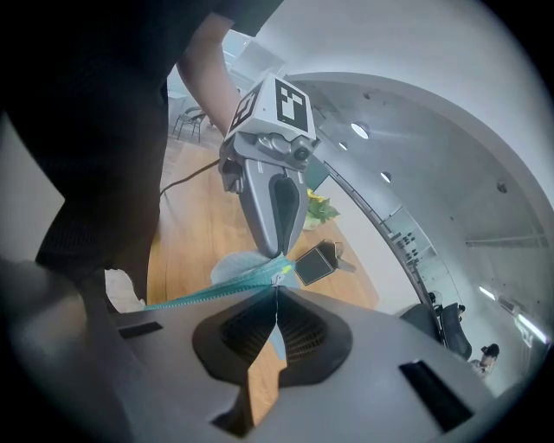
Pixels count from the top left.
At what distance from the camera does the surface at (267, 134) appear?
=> 12.4 cm
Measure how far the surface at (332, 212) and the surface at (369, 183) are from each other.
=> 523.2 cm
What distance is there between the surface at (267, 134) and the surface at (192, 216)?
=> 31.5 cm
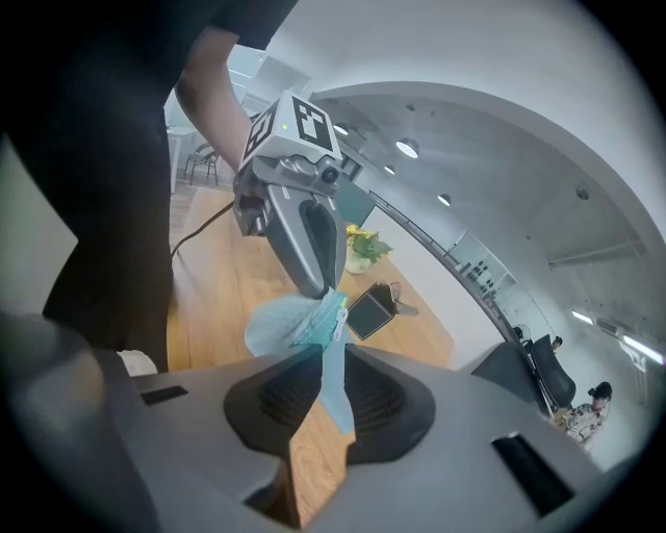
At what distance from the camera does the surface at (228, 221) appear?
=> 45.7 cm
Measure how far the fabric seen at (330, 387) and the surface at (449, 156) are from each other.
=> 478.4 cm
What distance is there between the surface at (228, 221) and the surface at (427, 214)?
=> 556.8 cm
